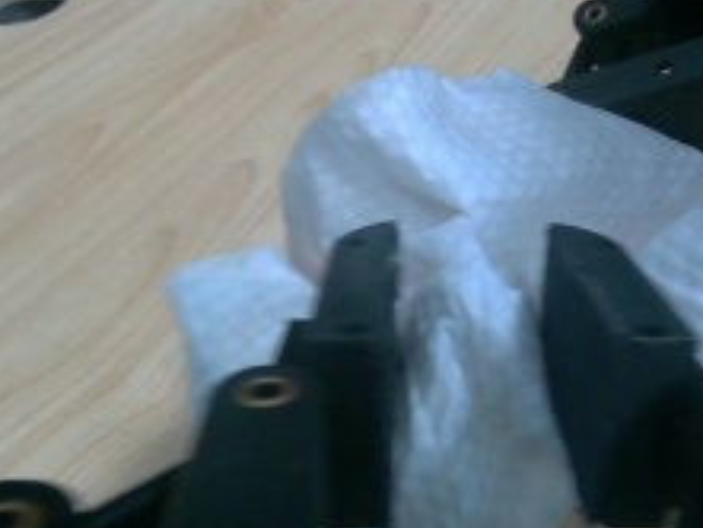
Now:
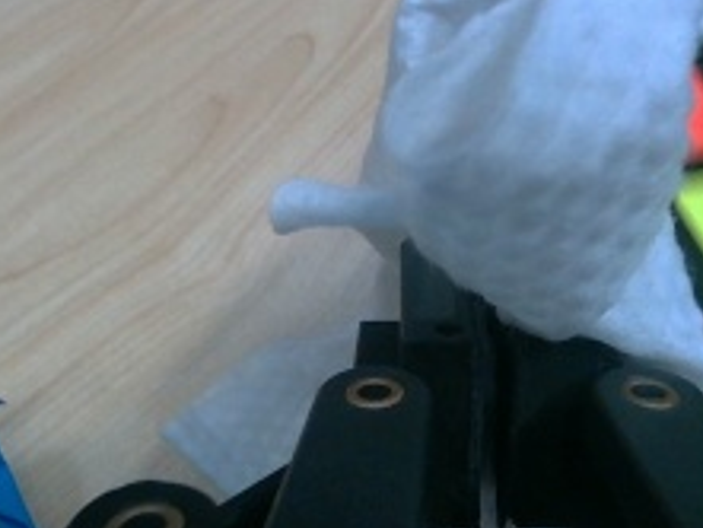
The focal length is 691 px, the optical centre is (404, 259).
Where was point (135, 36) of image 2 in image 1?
[93, 170]
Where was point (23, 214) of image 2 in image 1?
out of view
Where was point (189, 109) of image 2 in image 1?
[141, 240]
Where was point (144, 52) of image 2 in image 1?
[102, 185]
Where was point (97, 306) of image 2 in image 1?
[55, 436]
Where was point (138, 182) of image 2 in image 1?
[94, 314]
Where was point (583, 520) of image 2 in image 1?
on the gripper
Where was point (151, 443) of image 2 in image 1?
out of view
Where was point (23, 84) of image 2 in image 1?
out of view
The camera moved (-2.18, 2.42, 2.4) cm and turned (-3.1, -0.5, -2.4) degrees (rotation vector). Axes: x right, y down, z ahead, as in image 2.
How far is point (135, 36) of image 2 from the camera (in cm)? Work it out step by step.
Same point in image 1: (93, 170)
Lens distortion: small
With the camera's turn undone = (93, 170) rotated by (3.1, 0.5, 2.4) degrees = (102, 119)
Shift in y = 119 − 36 = 83 px
Pixels from centre = 119 − 259 = -140 px
Depth = (focal length × move down − pixels from centre × move ahead) ÷ shift = (691 × 2.42 − (-140) × 2.4) ÷ 83 = (1672.22 − (-336)) ÷ 83 = 2008.22 ÷ 83 = 24.2 cm
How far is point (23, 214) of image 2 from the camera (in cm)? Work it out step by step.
Same point in image 1: out of view, so can't triangulate
Depth ≈ 19.4 cm
